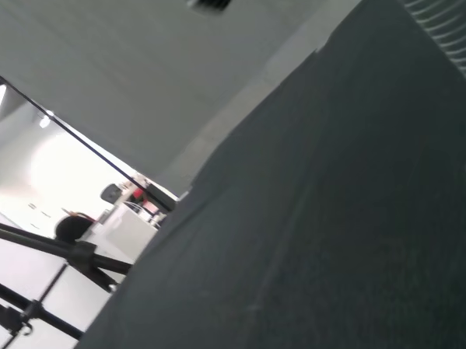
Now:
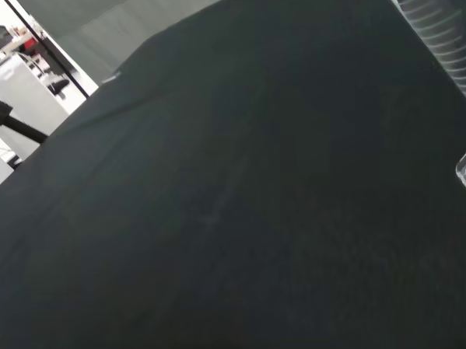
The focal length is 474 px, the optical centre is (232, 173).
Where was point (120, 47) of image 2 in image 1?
hidden
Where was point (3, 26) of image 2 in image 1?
[113, 184]
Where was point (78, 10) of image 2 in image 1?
[164, 149]
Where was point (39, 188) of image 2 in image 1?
[117, 319]
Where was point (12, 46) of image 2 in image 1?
[122, 198]
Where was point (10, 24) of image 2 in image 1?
[119, 181]
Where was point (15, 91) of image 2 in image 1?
[124, 236]
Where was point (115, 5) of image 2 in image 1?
[194, 134]
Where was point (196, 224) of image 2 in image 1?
[245, 317]
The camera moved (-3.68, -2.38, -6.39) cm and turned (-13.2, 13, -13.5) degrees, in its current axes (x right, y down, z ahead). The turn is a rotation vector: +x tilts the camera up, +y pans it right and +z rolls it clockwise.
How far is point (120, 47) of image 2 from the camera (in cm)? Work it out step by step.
Match in image 1: hidden, so can't triangulate
Depth ≈ 220.4 cm
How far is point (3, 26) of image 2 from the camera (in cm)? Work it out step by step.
Match in image 1: (113, 184)
Lens distortion: small
With the camera's turn undone = (113, 184) rotated by (13.2, -13, 13.5) degrees = (-1, 24)
Disparity in x = -1 - 3 = -4 px, too small to triangulate
Depth ≈ 615.2 cm
